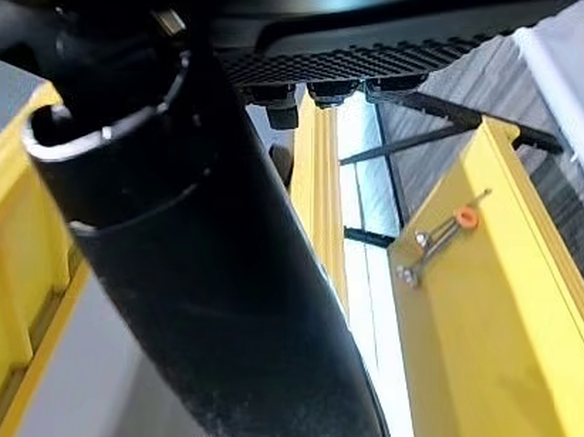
> How far is the point at (253,355) to the point at (510,205)? Use centimetres. Leave out the unit.
76.2
> Distance from the point at (178,336) to the point at (219,358)? Use centimetres. Leave out the unit.
0.7
> Give me the depth of the point at (289,257). Use centimetres. Leave out the unit.
6.4
> Give me the range from the camera to the point at (253,355). Use centimetres. Leave out the unit.
6.5
> Please report the distance between the lens and the point at (219,358). Use centimetres. Leave out the unit.
6.4
> Relative to the camera, is the point at (510,205) farther off than the point at (178,336)? Return a boolean.
true
> Estimate how far the point at (289,257) lies from the point at (301,312) in the physical scene. Use centimetres. Leave out the unit.
0.9
> I'd like the distance from the camera to the point at (301,312). Use centimetres. Leave out the unit.
6.6
